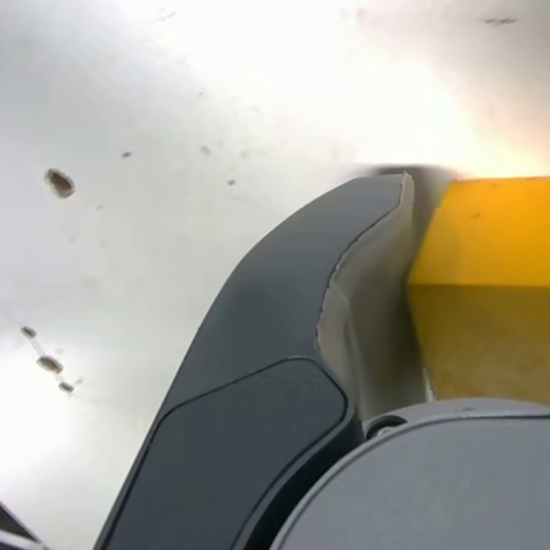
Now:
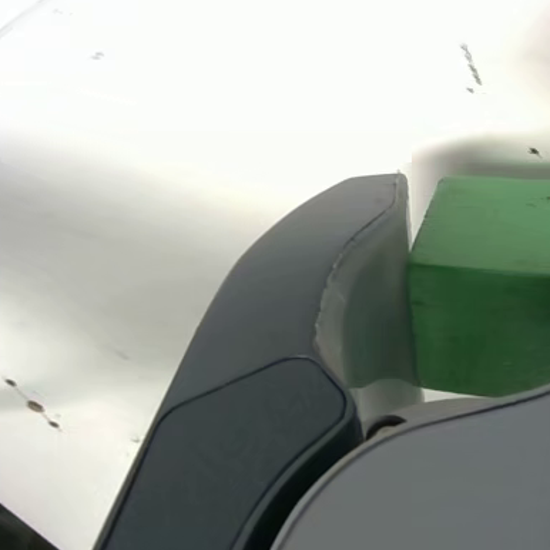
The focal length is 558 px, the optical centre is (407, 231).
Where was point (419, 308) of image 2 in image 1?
moved
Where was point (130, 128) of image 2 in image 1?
[472, 131]
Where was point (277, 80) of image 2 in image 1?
out of view
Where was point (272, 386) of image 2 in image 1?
on the gripper
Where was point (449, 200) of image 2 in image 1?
moved
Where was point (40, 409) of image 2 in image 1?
[56, 369]
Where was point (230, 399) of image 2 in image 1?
on the gripper
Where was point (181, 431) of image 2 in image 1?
on the gripper
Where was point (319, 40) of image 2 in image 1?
out of view
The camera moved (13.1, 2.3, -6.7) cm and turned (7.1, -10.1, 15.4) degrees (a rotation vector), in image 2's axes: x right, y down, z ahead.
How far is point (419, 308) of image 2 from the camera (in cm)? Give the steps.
In image 1: it moved, so can't triangulate
Depth: about 12.0 cm
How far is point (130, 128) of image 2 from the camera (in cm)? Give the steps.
In image 1: (472, 131)
Lens distortion: small
Corrected for the turn = (472, 131) rotated by (-7.1, 10.1, -15.4) degrees = (551, 171)
Disparity in x = 551 - 130 = 421 px
Pixels from centre = 551 - 407 = 144 px
Depth = (focal length * move right - pixels from centre * move ahead) / disparity = (558 * 13.1 - 144 * (-6.7)) / 421 = (7309.8 - (-964.8)) / 421 = 8274.6 / 421 = 19.7 cm
